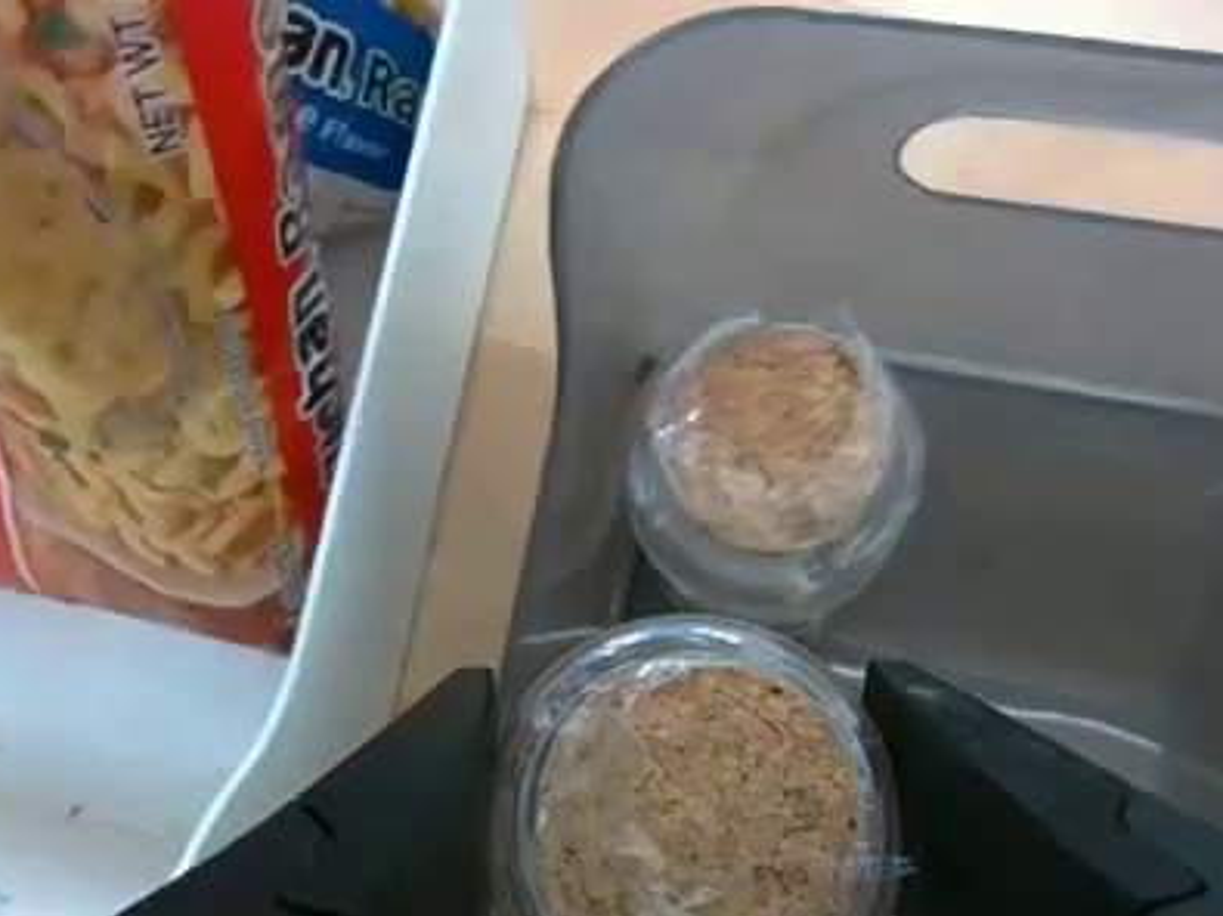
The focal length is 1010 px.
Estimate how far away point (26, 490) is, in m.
0.142
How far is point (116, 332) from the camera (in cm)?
12.0
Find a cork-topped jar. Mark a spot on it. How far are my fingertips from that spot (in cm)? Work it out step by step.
Where the fingertips would meet: at (702, 722), depth: about 10.9 cm
Cork-topped jar: at (778, 447), depth: about 12.6 cm
Ahead = object depth - fingertip depth = 12.6 - 10.9 = 1.7 cm
Right of the fingertips: about 1.1 cm
Down from the fingertips: about -3.1 cm
Total distance = sqrt(ahead^2 + right^2 + down^2) = sqrt(1.7^2 + 1.1^2 + (-3.1)^2) = 3.7 cm
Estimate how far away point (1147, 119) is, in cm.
12.2
